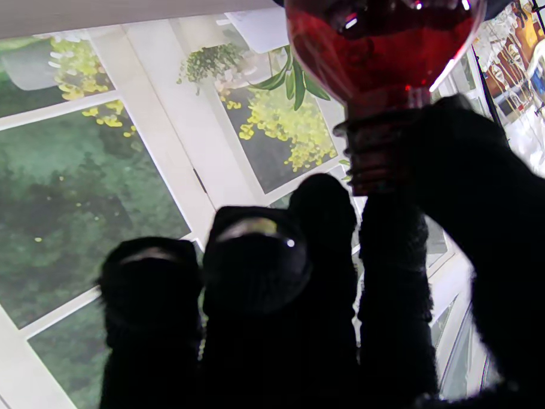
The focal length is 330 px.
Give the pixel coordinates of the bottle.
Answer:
(383, 48)

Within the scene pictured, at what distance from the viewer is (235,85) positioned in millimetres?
527

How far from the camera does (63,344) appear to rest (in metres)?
0.376

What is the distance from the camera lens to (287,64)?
594 millimetres

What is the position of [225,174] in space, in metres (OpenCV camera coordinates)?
(-0.071, -0.046, 0.507)

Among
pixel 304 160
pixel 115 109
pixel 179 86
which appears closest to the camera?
pixel 115 109

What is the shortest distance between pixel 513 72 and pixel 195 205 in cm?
179.4

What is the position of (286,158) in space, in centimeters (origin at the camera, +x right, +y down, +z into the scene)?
(2.6, -8.1, 58.0)

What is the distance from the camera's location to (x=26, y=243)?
0.365 m

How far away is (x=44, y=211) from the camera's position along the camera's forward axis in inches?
14.84

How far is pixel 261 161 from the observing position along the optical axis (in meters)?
0.549

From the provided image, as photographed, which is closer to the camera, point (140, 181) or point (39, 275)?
point (39, 275)

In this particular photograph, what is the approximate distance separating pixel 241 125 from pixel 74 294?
1.070 ft

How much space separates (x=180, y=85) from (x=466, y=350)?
39.00 inches

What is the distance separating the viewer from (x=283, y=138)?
0.579m

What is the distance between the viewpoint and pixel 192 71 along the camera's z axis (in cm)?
48.6

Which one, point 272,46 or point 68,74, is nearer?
point 68,74

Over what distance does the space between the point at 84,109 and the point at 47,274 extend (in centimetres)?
19.7
